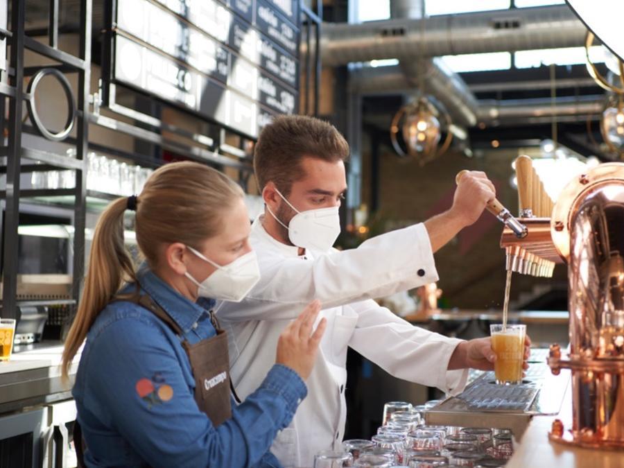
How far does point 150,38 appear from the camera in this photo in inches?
160

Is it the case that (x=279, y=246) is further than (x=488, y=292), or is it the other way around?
(x=488, y=292)

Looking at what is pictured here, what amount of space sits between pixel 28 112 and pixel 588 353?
286 centimetres

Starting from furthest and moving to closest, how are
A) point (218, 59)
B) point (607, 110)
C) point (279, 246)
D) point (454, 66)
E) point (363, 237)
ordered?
point (454, 66), point (363, 237), point (607, 110), point (218, 59), point (279, 246)

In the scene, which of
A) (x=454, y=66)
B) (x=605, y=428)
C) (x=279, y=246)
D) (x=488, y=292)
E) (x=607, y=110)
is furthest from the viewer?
(x=488, y=292)

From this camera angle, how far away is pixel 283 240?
212 centimetres

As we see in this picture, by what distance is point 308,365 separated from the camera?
1547 mm

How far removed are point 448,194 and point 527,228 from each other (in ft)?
51.8

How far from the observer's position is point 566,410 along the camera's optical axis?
1.62 m

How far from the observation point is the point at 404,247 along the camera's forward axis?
65.7 inches

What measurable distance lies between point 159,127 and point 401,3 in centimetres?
490

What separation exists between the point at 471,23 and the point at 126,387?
7254mm

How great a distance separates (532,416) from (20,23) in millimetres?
2607

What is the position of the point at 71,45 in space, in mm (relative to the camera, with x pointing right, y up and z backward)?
(-2320, 1818, -8270)

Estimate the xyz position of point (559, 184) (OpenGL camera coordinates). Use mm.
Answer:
(524, 106, -1779)

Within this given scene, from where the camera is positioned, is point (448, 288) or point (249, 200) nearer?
point (249, 200)

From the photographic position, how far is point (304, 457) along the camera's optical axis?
1948 millimetres

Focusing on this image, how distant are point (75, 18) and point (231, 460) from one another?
632 centimetres

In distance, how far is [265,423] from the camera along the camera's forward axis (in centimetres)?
147

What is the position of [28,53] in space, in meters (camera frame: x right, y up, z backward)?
(-2.51, 1.60, -7.63)

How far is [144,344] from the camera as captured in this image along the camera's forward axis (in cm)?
140

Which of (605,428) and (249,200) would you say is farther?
(249,200)

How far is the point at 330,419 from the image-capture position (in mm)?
2014
